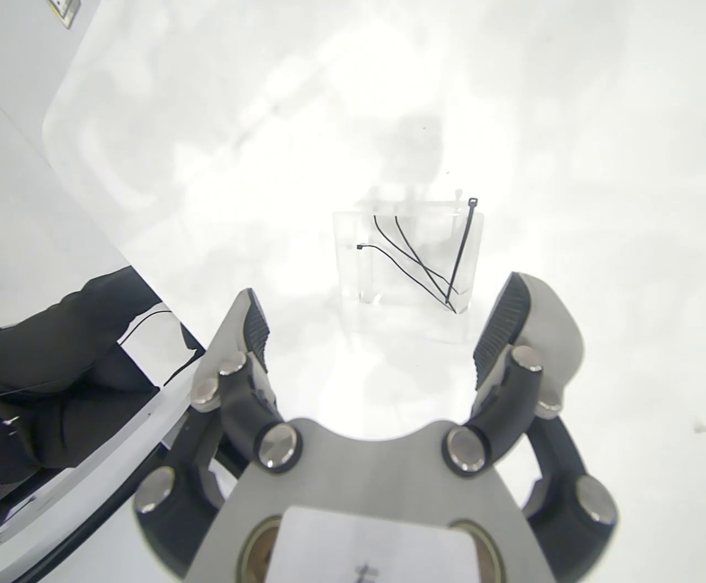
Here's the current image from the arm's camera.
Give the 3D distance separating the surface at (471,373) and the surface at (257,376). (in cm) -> 20.7cm
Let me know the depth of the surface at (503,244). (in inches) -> 7.2in
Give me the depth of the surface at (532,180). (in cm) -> 16.5cm
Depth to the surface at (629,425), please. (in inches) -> 8.3in
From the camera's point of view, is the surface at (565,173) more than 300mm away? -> no
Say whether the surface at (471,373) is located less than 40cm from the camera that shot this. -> yes
